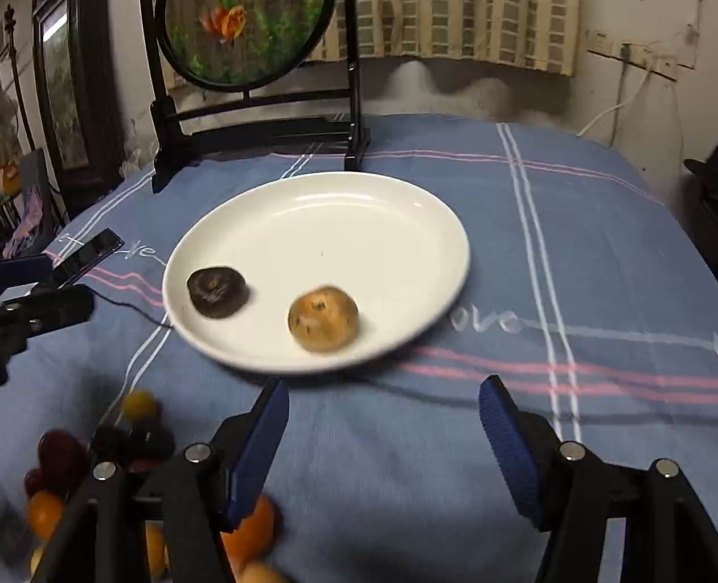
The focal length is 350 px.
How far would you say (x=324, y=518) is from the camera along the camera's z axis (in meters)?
0.154

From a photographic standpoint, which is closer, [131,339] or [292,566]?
[292,566]

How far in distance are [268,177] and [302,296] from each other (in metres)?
0.298

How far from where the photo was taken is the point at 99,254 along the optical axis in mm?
363

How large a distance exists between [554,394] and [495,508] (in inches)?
3.18

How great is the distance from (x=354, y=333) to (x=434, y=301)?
2.26 inches

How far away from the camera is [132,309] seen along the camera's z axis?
11.20 inches

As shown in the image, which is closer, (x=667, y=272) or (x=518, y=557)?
(x=518, y=557)

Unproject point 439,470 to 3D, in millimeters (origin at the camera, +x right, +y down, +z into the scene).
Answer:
(42, 97, 168)

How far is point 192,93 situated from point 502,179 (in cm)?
130.6

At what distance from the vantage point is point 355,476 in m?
0.170

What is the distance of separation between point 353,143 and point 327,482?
1.347 feet

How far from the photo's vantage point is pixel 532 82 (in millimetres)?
826

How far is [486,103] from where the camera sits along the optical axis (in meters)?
0.925

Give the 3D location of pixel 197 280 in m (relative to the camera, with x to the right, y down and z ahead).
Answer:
(-0.128, -0.008, 0.257)

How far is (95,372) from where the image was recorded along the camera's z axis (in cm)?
23.4

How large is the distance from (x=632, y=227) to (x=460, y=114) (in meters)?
0.844

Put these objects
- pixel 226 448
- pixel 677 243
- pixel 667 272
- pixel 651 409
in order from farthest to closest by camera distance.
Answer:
pixel 677 243 > pixel 667 272 > pixel 651 409 > pixel 226 448

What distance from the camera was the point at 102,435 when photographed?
171 millimetres

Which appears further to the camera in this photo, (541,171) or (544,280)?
(541,171)

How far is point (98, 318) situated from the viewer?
0.283 meters

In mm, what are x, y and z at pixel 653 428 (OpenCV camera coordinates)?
(181, 86, 147)

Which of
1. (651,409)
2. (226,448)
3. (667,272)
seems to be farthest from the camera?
(667,272)
